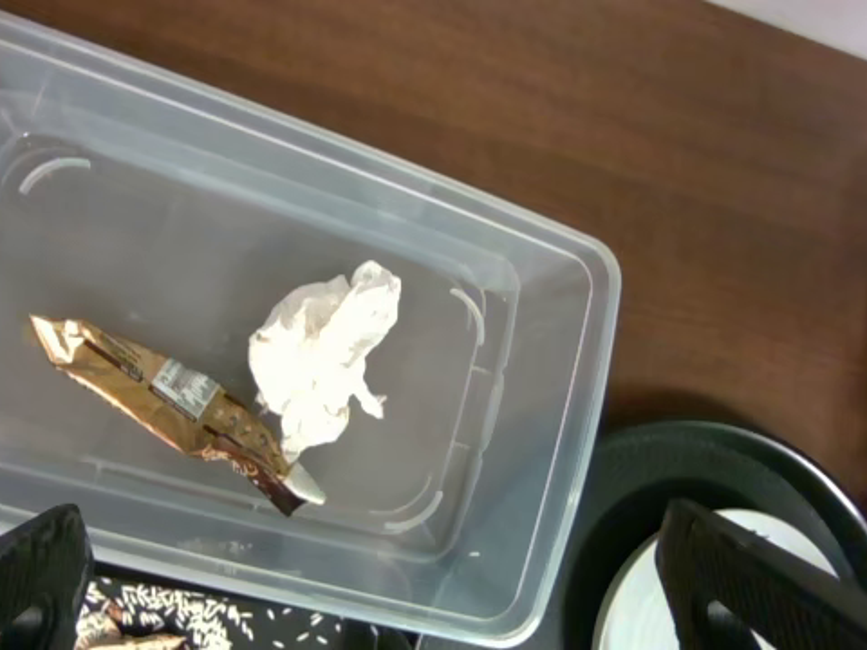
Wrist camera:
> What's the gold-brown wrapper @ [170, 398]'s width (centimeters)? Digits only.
3.8
